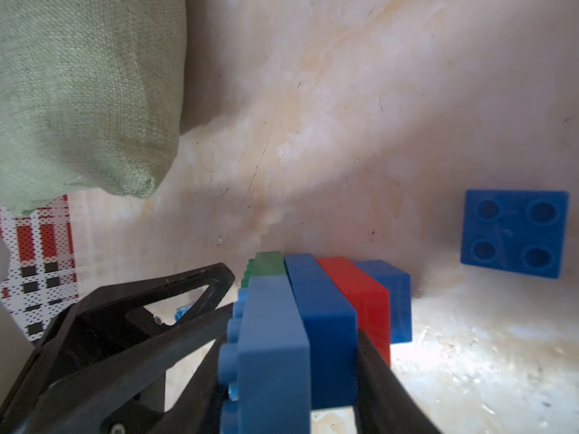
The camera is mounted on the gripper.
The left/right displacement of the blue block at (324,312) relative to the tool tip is 1.1 centimetres right.
